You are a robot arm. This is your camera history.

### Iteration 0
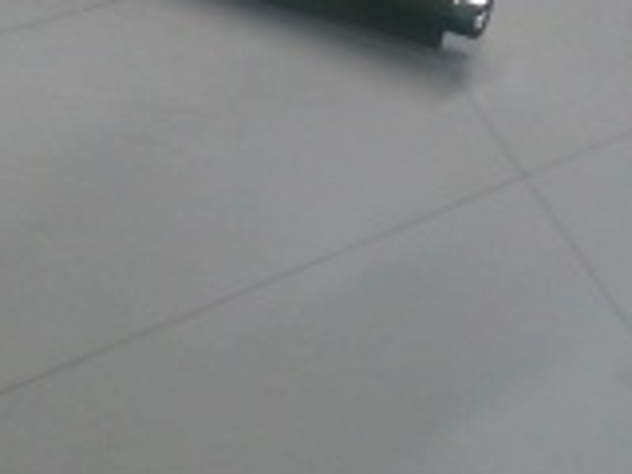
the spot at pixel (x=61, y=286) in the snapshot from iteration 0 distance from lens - 19.3 cm
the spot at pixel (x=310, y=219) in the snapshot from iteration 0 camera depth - 21.1 cm

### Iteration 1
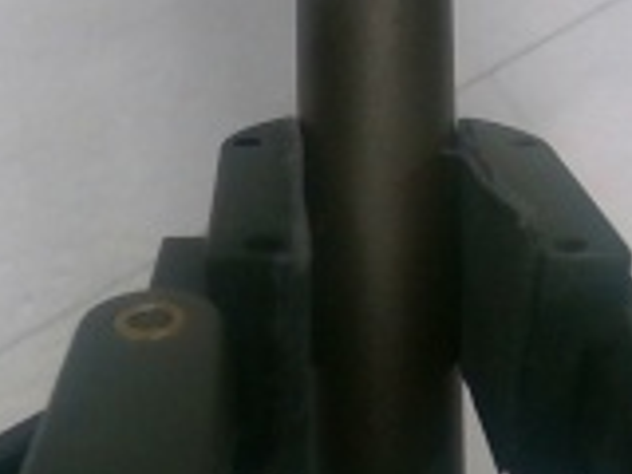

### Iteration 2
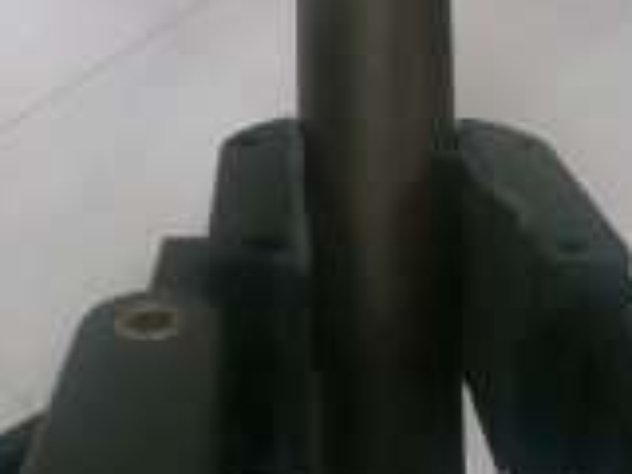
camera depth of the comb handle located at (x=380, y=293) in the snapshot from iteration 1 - 9.9 cm
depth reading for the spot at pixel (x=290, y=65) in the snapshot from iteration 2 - 26.2 cm
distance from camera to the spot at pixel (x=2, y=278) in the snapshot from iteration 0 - 19.2 cm
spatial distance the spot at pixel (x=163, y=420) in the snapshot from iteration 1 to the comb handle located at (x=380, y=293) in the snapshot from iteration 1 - 3.9 cm
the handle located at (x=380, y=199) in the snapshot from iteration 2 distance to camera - 9.7 cm
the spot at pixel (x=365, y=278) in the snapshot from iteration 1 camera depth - 9.9 cm
